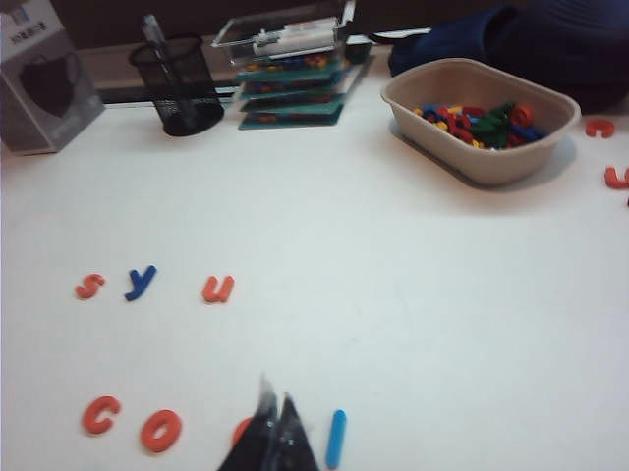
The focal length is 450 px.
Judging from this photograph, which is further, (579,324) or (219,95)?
(219,95)

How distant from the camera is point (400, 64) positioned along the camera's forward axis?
1.853ft

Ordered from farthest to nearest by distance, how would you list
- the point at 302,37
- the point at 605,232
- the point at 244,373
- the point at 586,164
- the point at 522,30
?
1. the point at 302,37
2. the point at 522,30
3. the point at 586,164
4. the point at 605,232
5. the point at 244,373

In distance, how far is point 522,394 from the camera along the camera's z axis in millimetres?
259

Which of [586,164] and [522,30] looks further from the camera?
[522,30]

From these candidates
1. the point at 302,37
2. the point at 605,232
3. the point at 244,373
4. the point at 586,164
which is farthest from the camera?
the point at 302,37

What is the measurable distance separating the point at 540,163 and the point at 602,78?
119mm

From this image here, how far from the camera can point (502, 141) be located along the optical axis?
42.0 cm

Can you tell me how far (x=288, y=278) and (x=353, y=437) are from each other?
0.457 feet

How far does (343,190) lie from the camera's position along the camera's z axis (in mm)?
435

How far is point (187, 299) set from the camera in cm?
36.5

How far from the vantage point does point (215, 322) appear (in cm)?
34.2

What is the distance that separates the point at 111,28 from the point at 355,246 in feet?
2.145

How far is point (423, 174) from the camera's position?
43.1 cm

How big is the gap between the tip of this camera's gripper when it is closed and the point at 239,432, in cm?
19.7

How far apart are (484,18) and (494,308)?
35.0cm

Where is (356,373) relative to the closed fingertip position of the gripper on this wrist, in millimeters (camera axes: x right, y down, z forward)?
(32, 53, 192)

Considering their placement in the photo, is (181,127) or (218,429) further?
(181,127)

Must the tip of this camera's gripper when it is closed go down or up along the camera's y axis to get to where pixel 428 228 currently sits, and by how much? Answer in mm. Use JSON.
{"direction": "up", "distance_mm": 42}

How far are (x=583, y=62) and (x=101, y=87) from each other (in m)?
0.724

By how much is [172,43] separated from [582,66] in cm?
47.4

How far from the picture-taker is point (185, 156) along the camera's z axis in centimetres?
54.2

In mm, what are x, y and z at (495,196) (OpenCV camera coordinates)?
(152, -32, 388)

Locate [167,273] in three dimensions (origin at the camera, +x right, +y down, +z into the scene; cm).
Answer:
(-13.4, 3.4, 39.3)

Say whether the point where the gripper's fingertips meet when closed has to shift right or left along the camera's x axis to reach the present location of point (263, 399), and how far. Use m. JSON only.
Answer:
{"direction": "left", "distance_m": 0.027}

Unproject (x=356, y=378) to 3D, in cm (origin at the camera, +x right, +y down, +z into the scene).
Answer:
(2.3, 9.2, 28.6)

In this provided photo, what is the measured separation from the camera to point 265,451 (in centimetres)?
8.3
